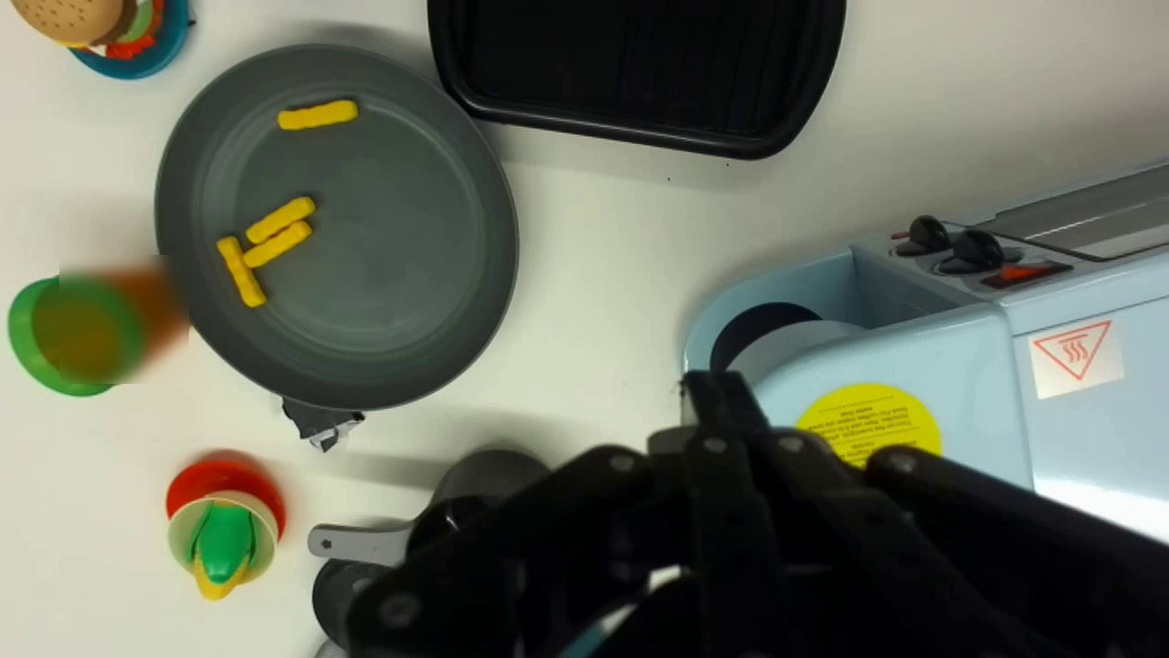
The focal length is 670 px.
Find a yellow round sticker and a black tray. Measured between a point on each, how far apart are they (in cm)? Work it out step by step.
Yellow round sticker: pixel (866, 417), depth ≈ 29.1 cm
Black tray: pixel (676, 74), depth ≈ 44.5 cm
Difference across the image ≈ 21.7 cm
Depth difference = 44.5 − 29.1 = 15.4 cm
Distance = √(difference across the image² + depth difference²) = √(21.7² + 15.4²) = 26.6 cm
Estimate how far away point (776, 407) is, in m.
0.293
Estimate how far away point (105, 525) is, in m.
0.576
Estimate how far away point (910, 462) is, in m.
0.119
